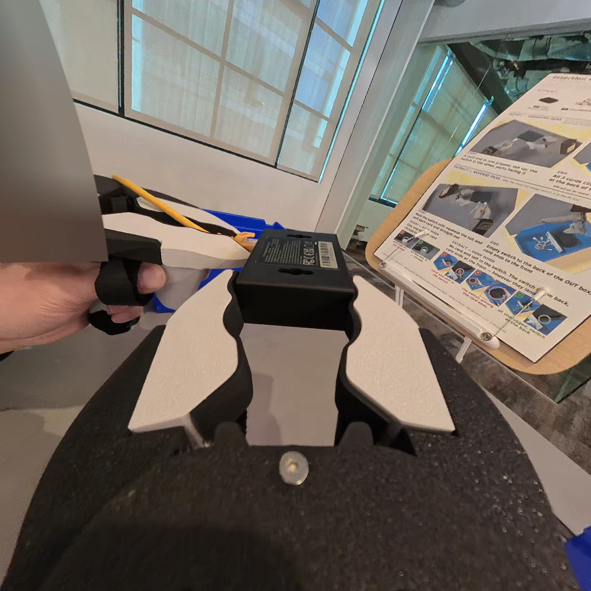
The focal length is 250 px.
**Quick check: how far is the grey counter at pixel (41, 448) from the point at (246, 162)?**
3.10 m

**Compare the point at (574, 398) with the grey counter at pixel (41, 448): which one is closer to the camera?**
the grey counter at pixel (41, 448)

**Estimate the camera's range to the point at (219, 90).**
2.38 m

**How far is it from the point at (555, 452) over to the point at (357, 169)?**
3.43 m

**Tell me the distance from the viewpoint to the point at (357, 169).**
3.23 m

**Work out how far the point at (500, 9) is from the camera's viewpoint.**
2.14 m

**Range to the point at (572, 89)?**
0.40 m

